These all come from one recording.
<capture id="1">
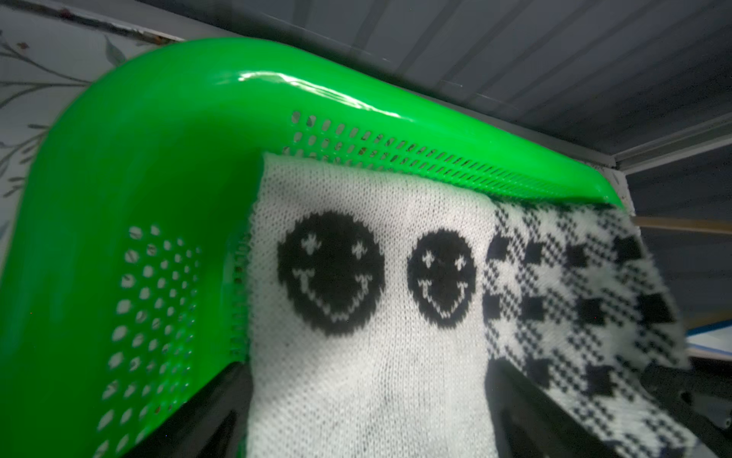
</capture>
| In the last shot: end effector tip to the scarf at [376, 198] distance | 89 millimeters |
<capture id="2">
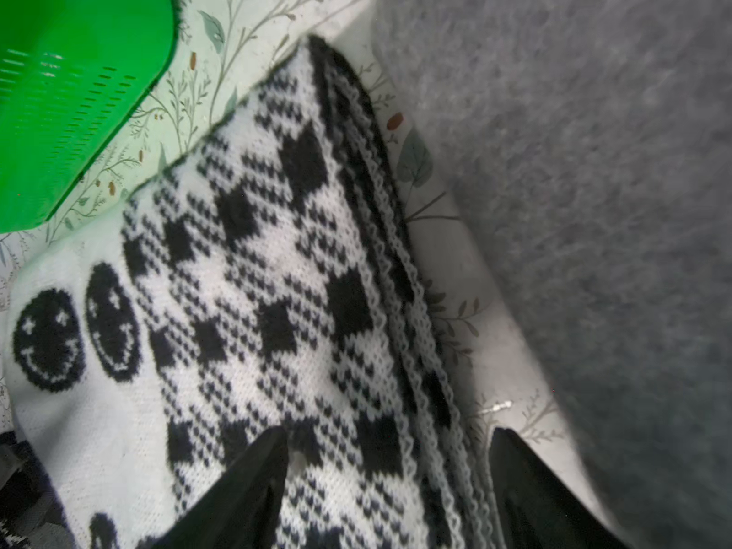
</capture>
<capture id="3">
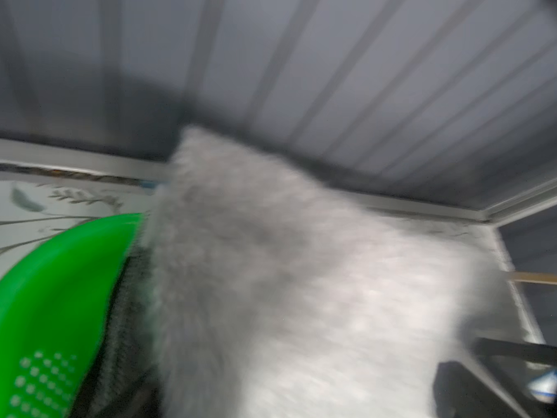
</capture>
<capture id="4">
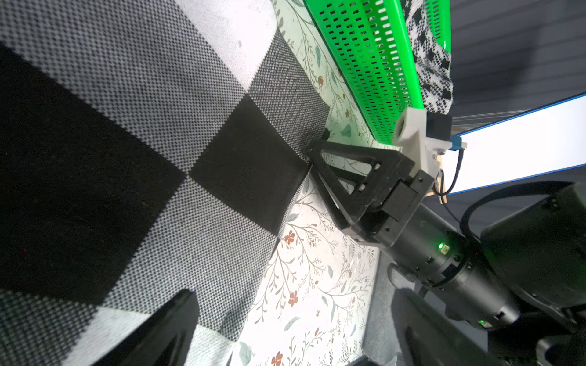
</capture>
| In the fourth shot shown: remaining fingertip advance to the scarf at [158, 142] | 51 millimeters |
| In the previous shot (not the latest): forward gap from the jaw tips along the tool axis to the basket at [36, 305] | 38 millimeters |
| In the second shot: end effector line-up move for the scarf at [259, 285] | 52 millimeters to the left, 30 millimeters up |
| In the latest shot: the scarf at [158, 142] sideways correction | 76 millimeters to the left |
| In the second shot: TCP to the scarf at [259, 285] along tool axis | 40 millimeters |
